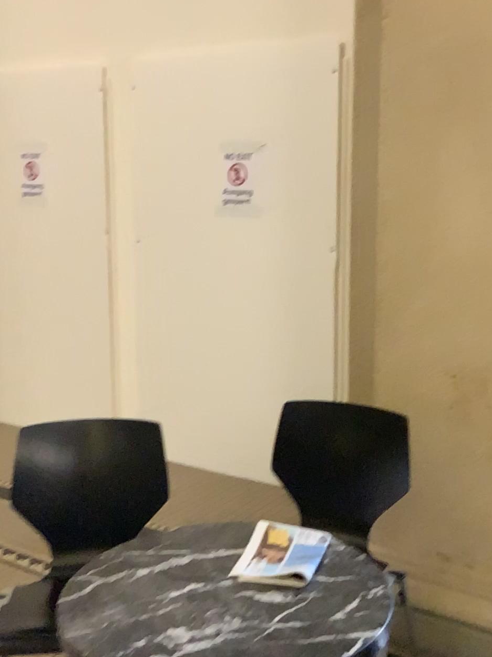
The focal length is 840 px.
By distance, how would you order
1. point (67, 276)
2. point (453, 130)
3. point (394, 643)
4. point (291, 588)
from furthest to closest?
point (67, 276)
point (394, 643)
point (453, 130)
point (291, 588)

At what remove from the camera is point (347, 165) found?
133 inches

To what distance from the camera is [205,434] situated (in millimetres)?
4371

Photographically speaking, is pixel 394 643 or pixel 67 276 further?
pixel 67 276

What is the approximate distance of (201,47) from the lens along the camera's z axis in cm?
407

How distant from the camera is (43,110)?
4.70 metres

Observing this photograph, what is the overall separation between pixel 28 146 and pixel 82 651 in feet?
12.6

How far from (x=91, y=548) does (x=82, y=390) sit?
2.50 metres

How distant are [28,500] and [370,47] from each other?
1686 mm

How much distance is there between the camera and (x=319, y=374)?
3927 millimetres

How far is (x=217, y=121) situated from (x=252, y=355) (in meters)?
1.14

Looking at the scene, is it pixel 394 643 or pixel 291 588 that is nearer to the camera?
pixel 291 588

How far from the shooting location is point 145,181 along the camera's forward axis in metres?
4.35

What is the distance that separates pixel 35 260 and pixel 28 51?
117cm

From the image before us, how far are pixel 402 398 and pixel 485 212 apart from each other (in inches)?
25.5

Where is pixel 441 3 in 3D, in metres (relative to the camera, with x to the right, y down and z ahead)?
(0.57, -0.94, 2.43)

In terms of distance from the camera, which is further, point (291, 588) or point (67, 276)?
point (67, 276)

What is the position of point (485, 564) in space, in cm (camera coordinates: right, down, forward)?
(74, 73, 260)

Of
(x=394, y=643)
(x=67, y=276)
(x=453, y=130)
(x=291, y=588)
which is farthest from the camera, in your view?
(x=67, y=276)

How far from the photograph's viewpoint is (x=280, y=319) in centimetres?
402

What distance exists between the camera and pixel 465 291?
2.53 metres

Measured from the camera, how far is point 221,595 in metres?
1.64

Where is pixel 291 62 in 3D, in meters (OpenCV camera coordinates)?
(0.21, -1.20, 3.80)
